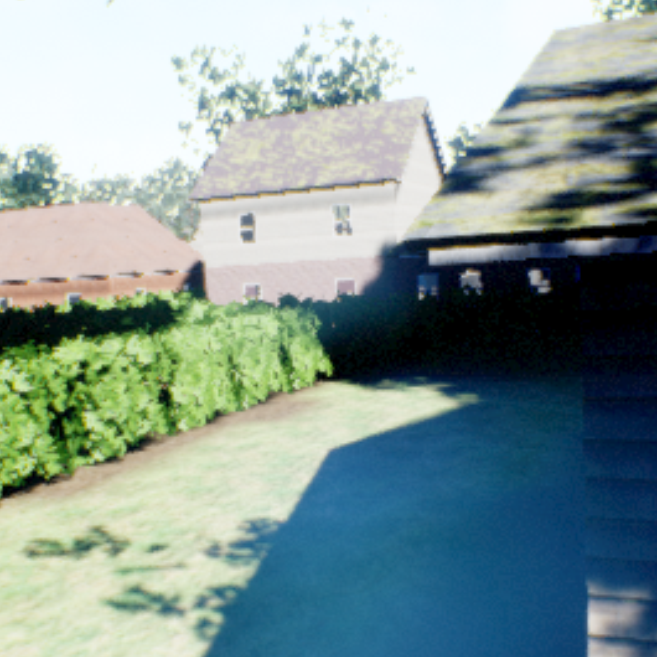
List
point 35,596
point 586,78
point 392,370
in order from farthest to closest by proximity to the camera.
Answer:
point 392,370 → point 35,596 → point 586,78

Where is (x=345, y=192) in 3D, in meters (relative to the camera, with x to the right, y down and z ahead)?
(0.81, -6.29, 37.74)

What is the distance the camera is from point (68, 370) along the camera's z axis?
562 inches

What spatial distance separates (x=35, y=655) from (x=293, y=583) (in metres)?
2.73

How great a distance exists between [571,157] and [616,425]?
4.84ft

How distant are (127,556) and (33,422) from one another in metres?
4.36

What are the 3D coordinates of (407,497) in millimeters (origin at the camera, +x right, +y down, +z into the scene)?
(1164, 2509, 11537)

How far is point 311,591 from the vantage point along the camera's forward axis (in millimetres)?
8411

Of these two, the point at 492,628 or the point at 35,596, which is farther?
the point at 35,596

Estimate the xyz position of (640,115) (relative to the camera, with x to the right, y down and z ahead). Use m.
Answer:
(1.77, -1.19, 4.57)

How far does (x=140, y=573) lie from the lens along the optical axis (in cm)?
920

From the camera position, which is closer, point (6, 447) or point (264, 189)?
point (6, 447)

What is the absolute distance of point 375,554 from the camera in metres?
9.37

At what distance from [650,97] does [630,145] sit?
116 centimetres

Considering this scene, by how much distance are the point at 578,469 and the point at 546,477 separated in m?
0.66

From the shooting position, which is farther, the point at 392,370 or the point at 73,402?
the point at 392,370

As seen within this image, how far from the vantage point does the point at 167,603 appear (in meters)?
8.32

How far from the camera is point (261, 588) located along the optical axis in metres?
8.56

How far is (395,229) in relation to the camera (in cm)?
3709

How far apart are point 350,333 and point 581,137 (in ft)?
62.8

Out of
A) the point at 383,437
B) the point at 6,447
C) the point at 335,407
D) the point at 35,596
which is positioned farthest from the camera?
the point at 335,407

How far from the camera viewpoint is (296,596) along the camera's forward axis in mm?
8307

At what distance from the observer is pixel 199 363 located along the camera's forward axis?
56.6 feet
